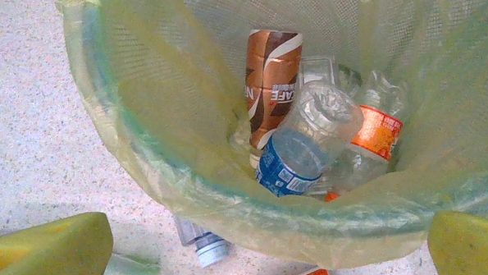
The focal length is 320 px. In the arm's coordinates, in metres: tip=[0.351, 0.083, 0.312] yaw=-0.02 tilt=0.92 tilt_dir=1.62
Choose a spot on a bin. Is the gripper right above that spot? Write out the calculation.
Bin: pixel (246, 213)
Where the gripper would land: (273, 234)
Offset right in the picture ~ -0.010 m
Offset up in the picture ~ 0.007 m
Picture right, in the arm's axes = (cos(yaw), sin(yaw)) = (cos(-0.02), sin(-0.02)) = (1.000, -0.020)
Picture up, in the arm's axes = (-sin(yaw), cos(yaw)) = (0.020, 1.000)
Move = offset right * picture right + offset up * picture up = -0.010 * (1.000, -0.020) + 0.007 * (0.020, 1.000) = (-0.010, 0.007) m
Target = tip + move = (0.351, 0.083) + (-0.010, 0.007) = (0.341, 0.090) m
Length of the move = sqrt((-0.010)**2 + 0.007**2) = 0.012 m
Lined up (within 0.02 m)? 0.012 < 0.02, so yes
